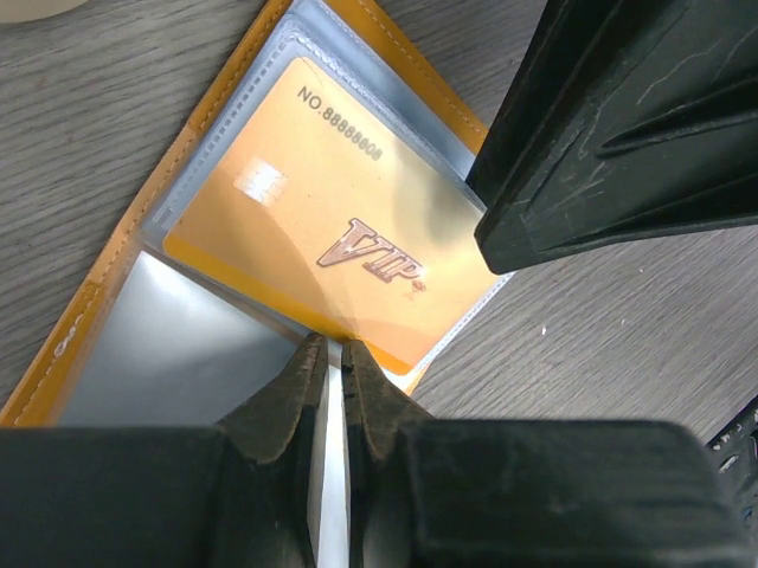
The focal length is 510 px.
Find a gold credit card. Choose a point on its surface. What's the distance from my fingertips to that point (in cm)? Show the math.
Where the fingertips would meet: at (332, 348), depth: about 14.9 cm
Gold credit card: at (325, 224), depth: about 13.5 cm
Ahead = object depth - fingertip depth = 13.5 - 14.9 = -1.4 cm
Right of the fingertips: about -0.2 cm
Down from the fingertips: about -3.4 cm
Total distance = sqrt(ahead^2 + right^2 + down^2) = sqrt((-1.4)^2 + (-0.2)^2 + (-3.4)^2) = 3.7 cm
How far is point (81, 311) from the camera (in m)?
0.12
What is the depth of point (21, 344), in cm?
11.7
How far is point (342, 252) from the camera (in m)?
0.14
